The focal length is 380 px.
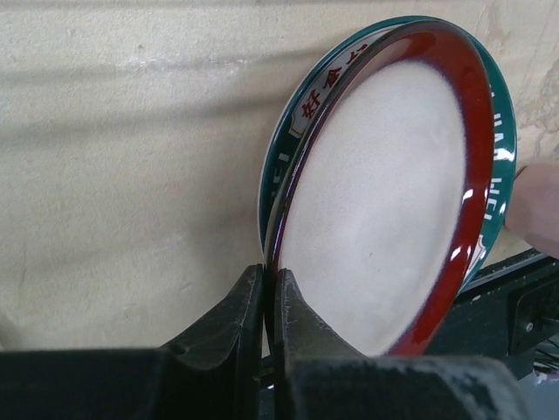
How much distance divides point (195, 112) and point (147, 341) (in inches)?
4.87

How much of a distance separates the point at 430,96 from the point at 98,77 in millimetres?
161

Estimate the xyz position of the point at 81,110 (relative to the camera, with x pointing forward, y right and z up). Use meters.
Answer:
(0.164, -0.085, 0.043)

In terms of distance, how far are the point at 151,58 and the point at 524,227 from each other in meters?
0.294

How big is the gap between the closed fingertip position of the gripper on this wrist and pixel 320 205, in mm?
43

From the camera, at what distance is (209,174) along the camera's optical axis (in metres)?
0.195

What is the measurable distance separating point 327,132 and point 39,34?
0.122m

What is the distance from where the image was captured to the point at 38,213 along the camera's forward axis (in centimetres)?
16.7

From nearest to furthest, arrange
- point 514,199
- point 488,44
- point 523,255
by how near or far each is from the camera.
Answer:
1. point 488,44
2. point 514,199
3. point 523,255

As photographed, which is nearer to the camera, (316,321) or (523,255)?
(316,321)

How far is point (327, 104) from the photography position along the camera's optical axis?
0.136 meters

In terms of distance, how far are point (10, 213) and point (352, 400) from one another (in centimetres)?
17.9

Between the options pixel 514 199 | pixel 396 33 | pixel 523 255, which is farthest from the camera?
pixel 523 255

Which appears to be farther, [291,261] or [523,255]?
[523,255]

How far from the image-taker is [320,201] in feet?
0.565

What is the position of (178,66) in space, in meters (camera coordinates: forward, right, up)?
(0.175, -0.047, 0.066)

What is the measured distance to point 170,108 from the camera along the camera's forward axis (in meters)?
0.179

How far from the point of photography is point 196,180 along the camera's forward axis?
193mm

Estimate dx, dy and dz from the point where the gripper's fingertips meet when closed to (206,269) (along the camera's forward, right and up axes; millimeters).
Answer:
(60, -37, -8)

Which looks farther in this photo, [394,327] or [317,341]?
[394,327]

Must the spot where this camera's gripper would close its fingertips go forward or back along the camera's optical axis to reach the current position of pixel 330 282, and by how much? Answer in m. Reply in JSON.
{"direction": "forward", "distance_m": 0.042}

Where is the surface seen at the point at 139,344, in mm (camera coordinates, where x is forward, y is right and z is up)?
(203, -75, -72)

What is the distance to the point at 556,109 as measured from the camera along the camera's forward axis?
1.018 feet

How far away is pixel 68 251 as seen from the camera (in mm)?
176

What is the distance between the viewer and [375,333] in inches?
8.66

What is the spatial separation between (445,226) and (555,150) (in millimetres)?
174

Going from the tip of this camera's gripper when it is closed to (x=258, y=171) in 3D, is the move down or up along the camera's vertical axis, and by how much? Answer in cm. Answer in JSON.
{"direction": "up", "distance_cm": 4.6}
